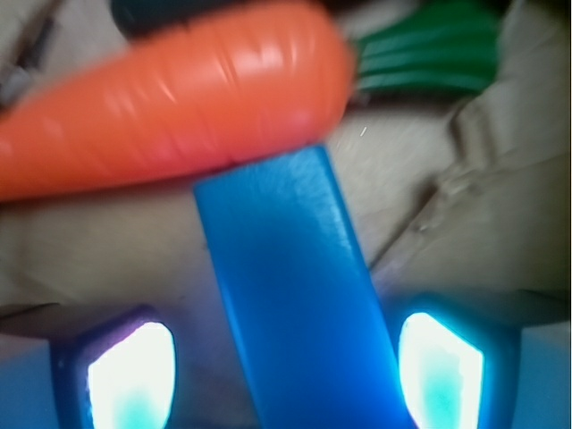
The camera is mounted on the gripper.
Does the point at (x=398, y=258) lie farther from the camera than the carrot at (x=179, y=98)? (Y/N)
Y.

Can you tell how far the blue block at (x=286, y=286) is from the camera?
6.0 centimetres.

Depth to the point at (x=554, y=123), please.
7.1 centimetres.

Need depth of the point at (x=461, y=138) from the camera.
7.1 centimetres.

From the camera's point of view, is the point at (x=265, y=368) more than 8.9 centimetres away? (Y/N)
N.

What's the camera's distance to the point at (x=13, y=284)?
7.4 centimetres.

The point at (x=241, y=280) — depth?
6.0 centimetres.

